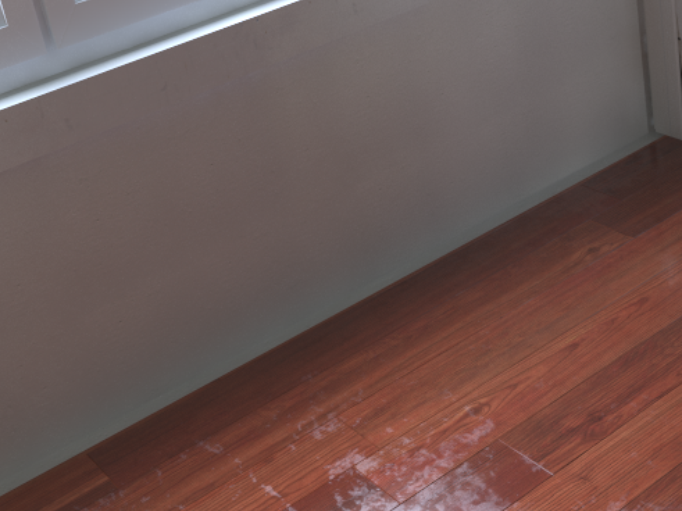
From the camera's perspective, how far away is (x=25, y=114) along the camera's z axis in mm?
2244

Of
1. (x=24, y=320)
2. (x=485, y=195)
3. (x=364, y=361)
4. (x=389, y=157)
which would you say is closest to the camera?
(x=24, y=320)

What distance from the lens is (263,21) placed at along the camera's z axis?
8.05ft

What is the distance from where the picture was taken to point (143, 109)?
2.37m

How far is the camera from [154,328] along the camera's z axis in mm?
2559

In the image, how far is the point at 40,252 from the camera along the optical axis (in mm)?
2361

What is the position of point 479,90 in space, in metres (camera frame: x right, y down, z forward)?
(0.32, -0.38, 2.85)

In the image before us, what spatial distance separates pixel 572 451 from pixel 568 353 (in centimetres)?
29

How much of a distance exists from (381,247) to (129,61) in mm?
783

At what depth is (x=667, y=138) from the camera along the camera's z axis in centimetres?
317

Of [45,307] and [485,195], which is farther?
[485,195]

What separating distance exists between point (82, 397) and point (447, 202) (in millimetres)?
938

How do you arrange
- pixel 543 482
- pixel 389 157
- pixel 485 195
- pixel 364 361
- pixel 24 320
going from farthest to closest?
1. pixel 485 195
2. pixel 389 157
3. pixel 364 361
4. pixel 24 320
5. pixel 543 482

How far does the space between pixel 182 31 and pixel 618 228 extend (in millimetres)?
1099

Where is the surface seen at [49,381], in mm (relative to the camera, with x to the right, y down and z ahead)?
(-555, 234, 2463)

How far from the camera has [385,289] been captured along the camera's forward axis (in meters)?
2.78

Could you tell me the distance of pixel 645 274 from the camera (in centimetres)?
264

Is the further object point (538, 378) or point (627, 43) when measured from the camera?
point (627, 43)

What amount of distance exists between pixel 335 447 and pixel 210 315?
0.45 metres

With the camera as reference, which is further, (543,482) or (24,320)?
(24,320)

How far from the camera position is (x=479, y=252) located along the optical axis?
285 cm

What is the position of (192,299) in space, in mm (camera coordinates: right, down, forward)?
(-302, 86, 2588)

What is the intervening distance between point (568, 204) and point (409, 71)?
55cm
